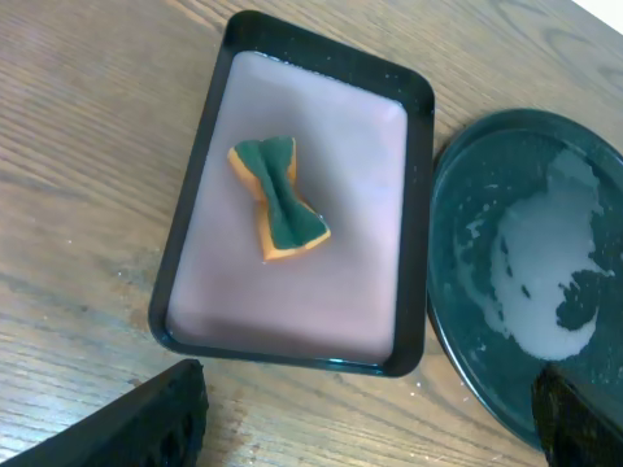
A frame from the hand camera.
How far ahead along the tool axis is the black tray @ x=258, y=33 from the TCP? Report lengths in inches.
approx. 12.6 inches

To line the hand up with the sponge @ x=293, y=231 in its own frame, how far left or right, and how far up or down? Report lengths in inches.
2.2 inches left, 2.4 inches down

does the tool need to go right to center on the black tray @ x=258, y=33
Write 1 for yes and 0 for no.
0

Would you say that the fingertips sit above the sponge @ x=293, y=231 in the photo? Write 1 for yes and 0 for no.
0

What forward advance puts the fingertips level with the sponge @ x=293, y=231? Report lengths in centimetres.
approx. 20.6 centimetres

